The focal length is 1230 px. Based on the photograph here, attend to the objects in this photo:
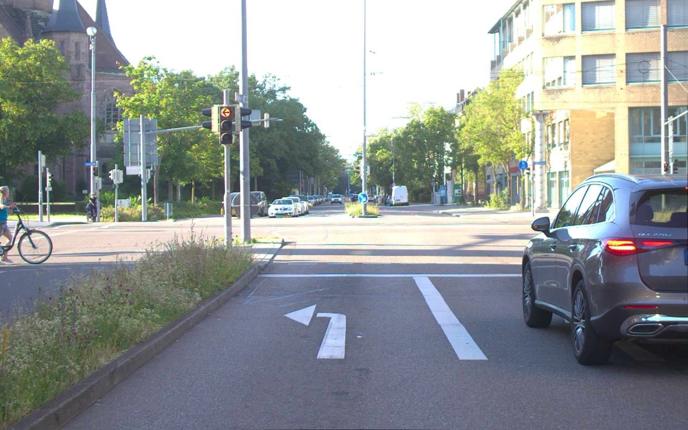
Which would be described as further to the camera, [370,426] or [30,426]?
[370,426]

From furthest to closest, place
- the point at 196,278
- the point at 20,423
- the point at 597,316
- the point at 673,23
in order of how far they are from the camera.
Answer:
the point at 673,23 > the point at 196,278 > the point at 597,316 > the point at 20,423

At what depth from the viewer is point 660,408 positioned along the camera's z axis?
28.2 ft

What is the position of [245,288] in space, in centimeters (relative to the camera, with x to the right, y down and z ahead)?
(-136, 108, 1732)

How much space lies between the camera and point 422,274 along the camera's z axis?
69.5ft

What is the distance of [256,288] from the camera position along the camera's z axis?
1834 cm

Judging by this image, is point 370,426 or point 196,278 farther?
point 196,278

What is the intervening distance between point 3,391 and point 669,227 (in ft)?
17.3

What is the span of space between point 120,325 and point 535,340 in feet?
13.9

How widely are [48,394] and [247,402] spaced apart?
4.82ft

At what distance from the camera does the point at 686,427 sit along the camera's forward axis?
7.83 m

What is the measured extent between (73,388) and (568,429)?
332 centimetres

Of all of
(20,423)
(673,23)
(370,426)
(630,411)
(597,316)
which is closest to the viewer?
(20,423)

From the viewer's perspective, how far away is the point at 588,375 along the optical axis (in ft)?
33.1

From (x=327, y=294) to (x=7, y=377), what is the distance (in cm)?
982

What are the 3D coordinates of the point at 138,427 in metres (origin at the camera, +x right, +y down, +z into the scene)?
(-1.29, 1.36, 7.78)

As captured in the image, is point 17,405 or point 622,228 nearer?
point 17,405

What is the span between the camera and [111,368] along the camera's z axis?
9591 mm

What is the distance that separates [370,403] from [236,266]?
29.2ft

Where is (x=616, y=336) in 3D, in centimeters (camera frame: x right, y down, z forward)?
(218, 99, 975)

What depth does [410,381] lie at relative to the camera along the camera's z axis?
31.9 feet

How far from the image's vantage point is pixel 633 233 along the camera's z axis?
9.89m

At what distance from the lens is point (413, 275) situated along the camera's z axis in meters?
20.8
